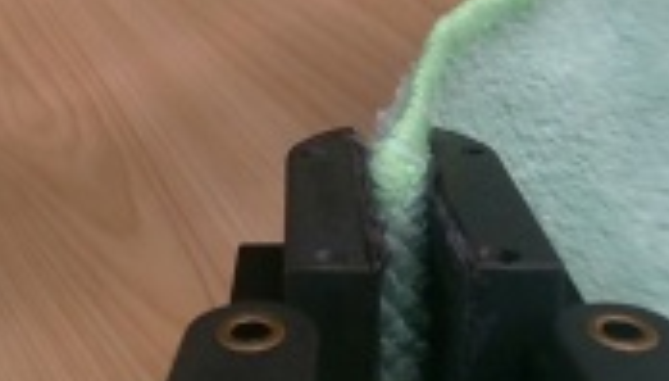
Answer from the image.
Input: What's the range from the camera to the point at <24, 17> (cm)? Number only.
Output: 27.7
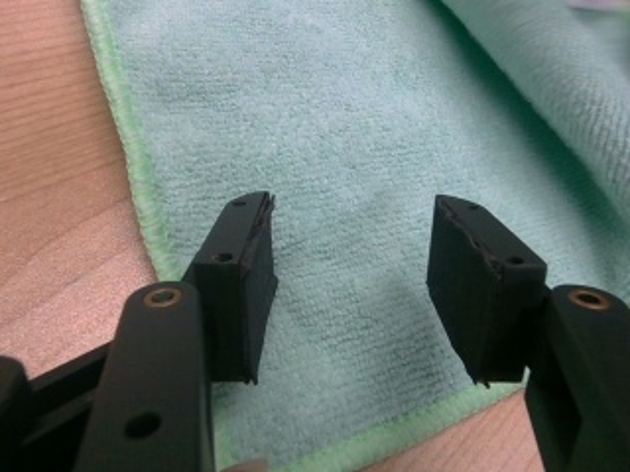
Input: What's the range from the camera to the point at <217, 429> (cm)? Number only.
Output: 8.5
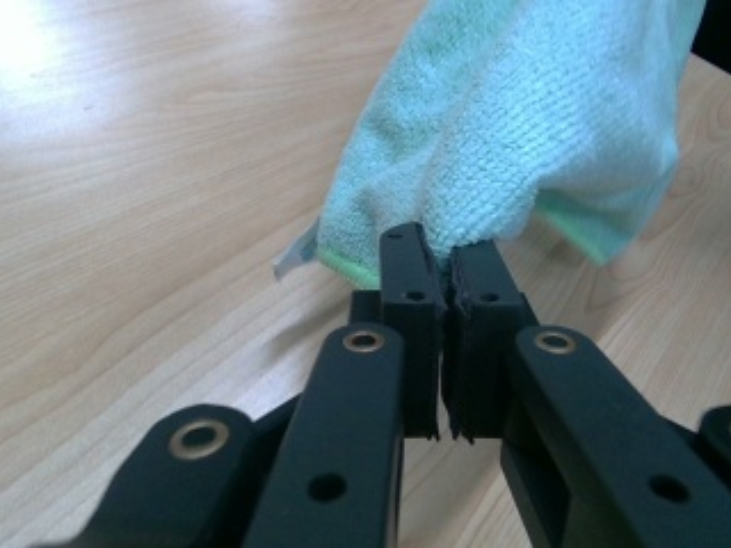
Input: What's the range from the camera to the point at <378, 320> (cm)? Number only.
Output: 9.3
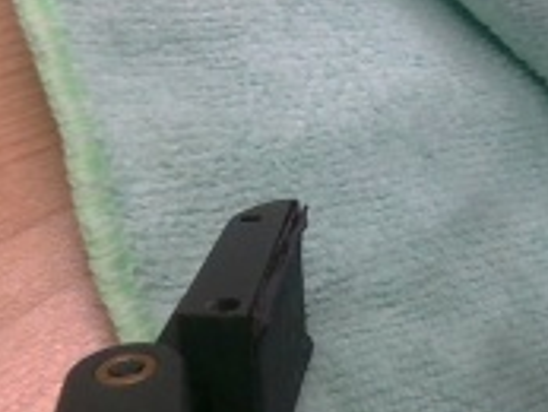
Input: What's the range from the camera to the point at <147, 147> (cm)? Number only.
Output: 11.7
